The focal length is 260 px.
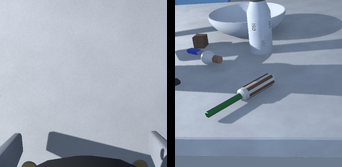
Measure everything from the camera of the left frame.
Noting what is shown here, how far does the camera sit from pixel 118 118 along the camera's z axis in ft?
0.517

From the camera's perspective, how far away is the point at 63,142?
6.21 inches

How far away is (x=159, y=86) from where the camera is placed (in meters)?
0.157

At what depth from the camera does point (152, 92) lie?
0.157 metres

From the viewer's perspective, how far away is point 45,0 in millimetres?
152

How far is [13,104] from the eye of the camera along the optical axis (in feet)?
0.510

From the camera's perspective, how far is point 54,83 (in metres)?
0.155

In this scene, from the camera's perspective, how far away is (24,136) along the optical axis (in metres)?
0.157

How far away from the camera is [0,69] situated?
6.06 inches
